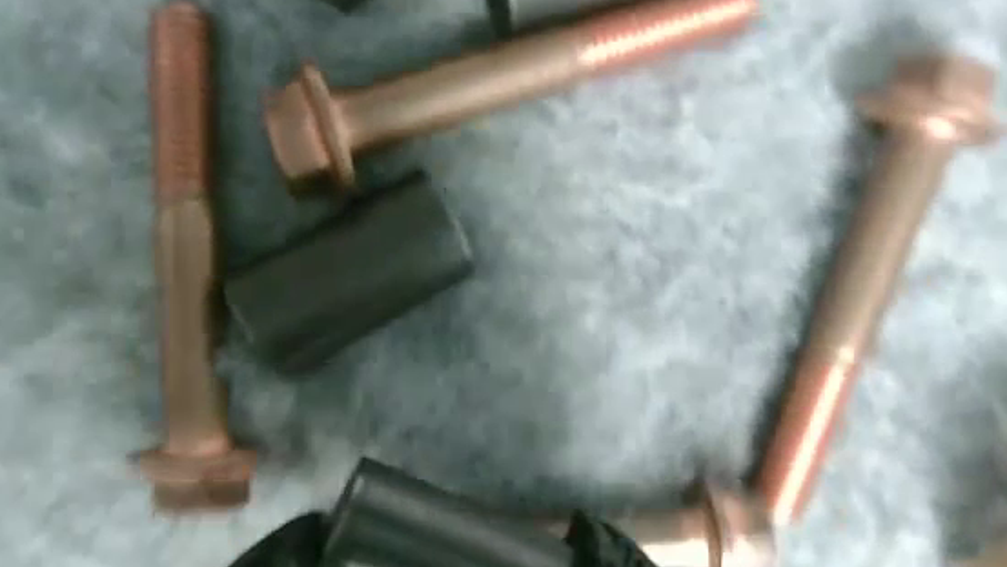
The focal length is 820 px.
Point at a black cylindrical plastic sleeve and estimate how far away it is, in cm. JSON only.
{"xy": [305, 301], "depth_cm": 11.5}
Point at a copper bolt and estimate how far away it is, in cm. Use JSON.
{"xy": [319, 126], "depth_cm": 11.1}
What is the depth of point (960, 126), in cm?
11.9
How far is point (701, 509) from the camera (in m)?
0.129
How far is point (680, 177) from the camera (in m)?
0.129
